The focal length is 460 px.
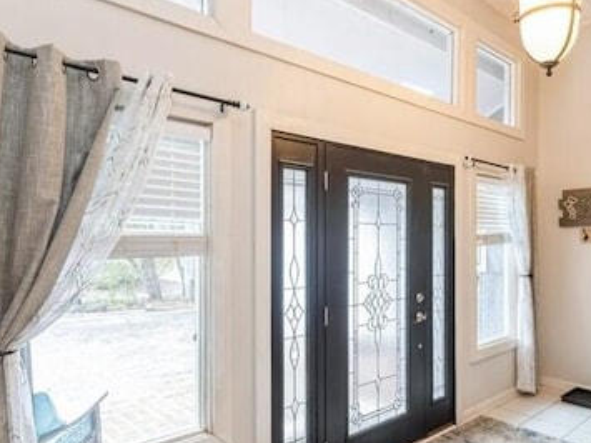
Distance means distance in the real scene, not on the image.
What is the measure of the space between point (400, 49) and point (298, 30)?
89 cm

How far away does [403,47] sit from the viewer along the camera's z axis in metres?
3.30

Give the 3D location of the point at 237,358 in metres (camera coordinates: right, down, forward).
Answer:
(-0.27, 0.68, 2.34)

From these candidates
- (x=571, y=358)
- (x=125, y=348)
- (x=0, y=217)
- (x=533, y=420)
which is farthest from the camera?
(x=571, y=358)

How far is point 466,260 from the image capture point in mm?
3425

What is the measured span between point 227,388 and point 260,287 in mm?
510

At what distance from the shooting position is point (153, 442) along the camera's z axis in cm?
215

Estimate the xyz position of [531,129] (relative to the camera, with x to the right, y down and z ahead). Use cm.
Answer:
(230, -91, 417)

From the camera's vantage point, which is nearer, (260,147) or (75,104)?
(75,104)

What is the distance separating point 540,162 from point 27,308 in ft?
13.8

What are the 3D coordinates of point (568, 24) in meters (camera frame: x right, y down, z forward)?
(1.10, -0.80, 1.71)

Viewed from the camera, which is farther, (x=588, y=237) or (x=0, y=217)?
(x=588, y=237)

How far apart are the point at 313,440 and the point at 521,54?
12.4ft

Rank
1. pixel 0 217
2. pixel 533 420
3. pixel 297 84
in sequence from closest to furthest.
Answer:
pixel 0 217
pixel 297 84
pixel 533 420

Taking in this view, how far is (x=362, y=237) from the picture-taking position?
2886 mm

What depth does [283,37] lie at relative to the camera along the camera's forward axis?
2.69 meters

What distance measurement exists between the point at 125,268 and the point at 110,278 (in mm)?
70

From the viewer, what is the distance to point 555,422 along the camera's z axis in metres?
3.21

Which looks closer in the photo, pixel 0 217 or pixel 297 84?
pixel 0 217

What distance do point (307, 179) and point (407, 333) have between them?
4.25ft

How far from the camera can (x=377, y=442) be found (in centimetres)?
286

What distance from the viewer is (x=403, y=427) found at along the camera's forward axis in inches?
118

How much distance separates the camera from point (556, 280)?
402 centimetres
